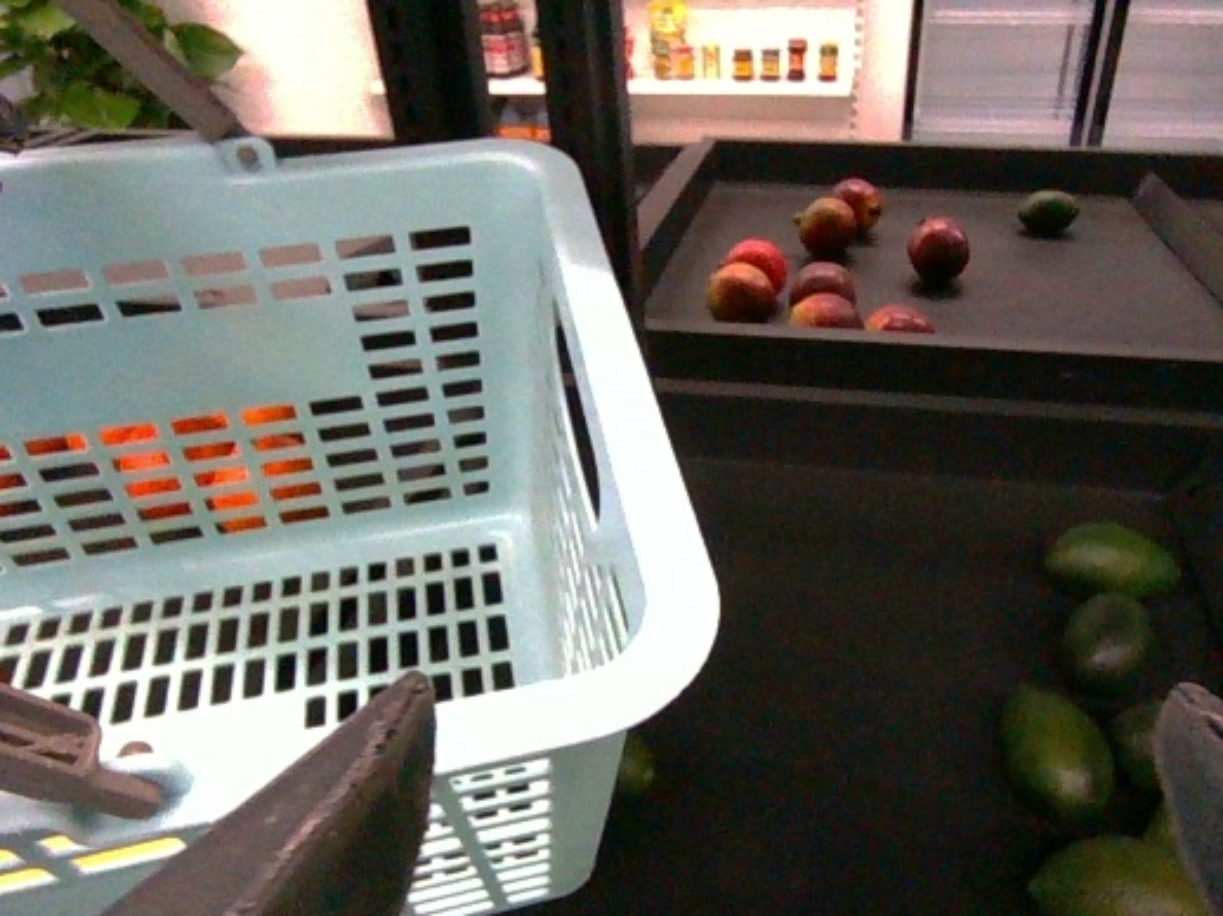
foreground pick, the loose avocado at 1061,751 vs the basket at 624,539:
The basket
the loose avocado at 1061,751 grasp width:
8.3 centimetres
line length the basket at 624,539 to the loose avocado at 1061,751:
39.0 centimetres
